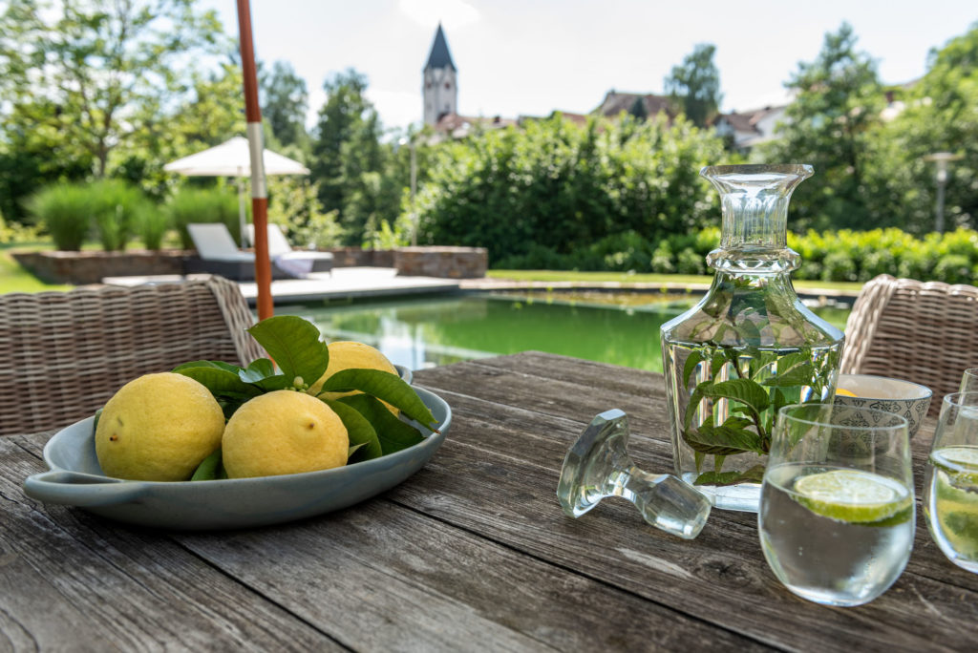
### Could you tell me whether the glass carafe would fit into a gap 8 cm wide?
No.

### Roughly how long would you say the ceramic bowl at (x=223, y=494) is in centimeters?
Approx. 27.3 cm.

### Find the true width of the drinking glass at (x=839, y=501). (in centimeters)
Approx. 8.5 cm.

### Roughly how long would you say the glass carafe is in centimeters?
Approx. 25.2 cm.

